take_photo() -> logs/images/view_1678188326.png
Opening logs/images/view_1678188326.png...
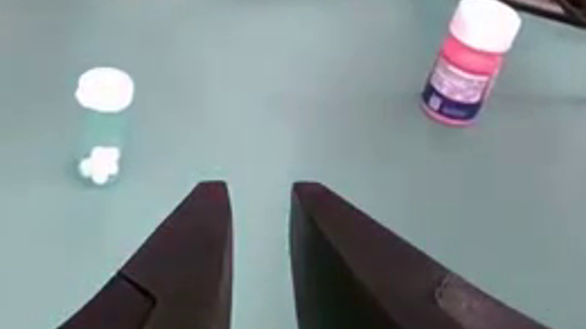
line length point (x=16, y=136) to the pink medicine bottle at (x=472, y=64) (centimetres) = 27.3
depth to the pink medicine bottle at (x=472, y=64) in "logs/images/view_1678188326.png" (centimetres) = 46.1
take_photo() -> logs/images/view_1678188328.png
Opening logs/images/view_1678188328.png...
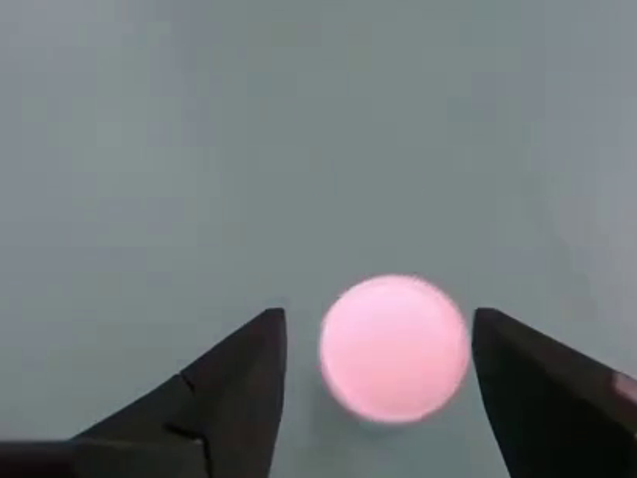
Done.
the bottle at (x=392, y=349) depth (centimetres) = 9.1
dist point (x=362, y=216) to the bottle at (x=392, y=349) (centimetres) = 8.1
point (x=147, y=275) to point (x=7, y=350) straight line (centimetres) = 4.8
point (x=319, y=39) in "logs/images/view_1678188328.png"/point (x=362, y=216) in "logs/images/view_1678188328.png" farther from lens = point (x=319, y=39) in "logs/images/view_1678188328.png"
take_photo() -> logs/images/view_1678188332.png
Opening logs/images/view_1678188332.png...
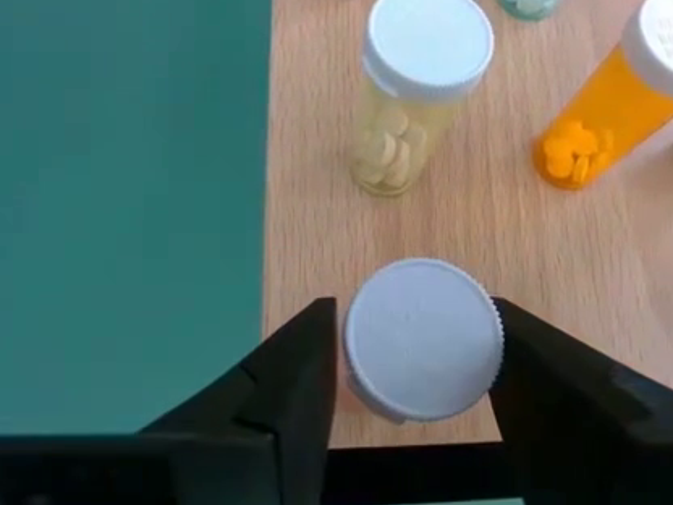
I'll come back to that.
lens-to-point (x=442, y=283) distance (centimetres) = 9.1
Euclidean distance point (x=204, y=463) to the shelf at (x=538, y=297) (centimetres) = 13.6
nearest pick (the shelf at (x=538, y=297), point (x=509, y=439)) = point (x=509, y=439)
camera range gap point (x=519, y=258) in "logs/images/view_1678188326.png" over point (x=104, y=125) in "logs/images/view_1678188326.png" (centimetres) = 5.6
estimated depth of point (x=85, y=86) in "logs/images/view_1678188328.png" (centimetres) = 20.2
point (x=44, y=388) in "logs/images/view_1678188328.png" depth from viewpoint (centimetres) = 15.4
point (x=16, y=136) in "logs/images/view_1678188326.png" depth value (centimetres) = 39.3
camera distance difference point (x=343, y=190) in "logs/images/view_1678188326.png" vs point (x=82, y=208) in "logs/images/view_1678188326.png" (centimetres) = 5.5
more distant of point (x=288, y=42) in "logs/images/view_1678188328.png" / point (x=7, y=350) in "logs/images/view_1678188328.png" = point (x=288, y=42) in "logs/images/view_1678188328.png"
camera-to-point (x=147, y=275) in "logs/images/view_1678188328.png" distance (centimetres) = 16.7
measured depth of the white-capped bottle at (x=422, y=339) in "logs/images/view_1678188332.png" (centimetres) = 8.7
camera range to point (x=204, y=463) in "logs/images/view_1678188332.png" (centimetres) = 3.9
